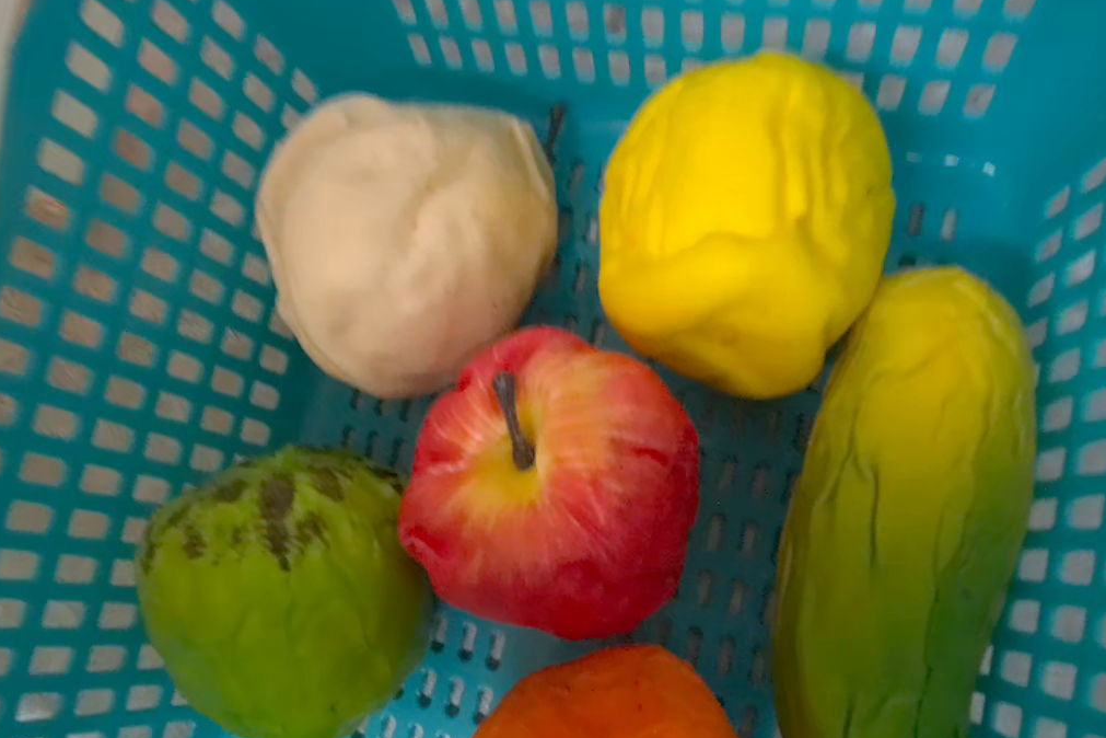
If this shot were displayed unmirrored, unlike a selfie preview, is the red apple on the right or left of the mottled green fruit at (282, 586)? right
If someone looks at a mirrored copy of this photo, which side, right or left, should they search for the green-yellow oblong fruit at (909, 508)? left
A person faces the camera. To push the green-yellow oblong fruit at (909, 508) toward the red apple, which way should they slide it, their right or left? right
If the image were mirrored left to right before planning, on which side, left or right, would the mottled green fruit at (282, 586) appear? right
